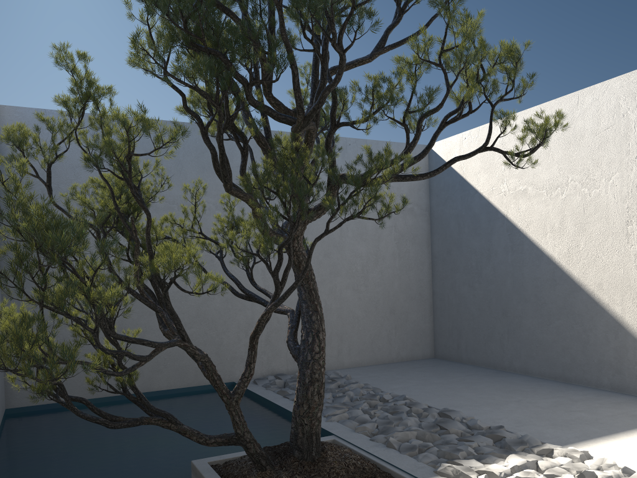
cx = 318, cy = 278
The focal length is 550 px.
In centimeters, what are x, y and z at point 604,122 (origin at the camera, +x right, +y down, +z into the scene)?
(254, -139, 489)

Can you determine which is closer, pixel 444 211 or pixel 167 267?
pixel 167 267

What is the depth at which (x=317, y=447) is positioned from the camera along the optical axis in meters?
3.05

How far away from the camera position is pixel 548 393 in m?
4.92

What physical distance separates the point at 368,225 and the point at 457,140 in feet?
4.81

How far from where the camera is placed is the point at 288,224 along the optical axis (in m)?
3.42

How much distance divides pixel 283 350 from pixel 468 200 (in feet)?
9.13

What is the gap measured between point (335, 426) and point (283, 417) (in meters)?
0.65

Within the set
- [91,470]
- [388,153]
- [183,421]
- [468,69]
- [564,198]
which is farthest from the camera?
[564,198]

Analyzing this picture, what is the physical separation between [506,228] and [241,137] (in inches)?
157

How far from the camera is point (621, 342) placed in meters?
4.81

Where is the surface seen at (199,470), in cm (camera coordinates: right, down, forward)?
(-70, 113, 325)

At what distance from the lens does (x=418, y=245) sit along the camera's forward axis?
7039 millimetres

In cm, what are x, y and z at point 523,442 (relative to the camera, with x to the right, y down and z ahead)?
(128, 102, 344)

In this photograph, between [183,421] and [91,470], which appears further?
[183,421]

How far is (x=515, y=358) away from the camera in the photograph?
5904 millimetres

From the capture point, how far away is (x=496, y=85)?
2.54 metres

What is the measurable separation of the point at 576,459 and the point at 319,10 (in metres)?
2.75

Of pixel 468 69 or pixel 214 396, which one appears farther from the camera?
pixel 214 396

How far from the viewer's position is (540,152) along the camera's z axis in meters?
5.52

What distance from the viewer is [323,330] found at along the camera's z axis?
3.10 meters

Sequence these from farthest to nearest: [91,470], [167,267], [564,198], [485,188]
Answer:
[485,188], [564,198], [91,470], [167,267]

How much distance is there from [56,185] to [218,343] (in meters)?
2.20
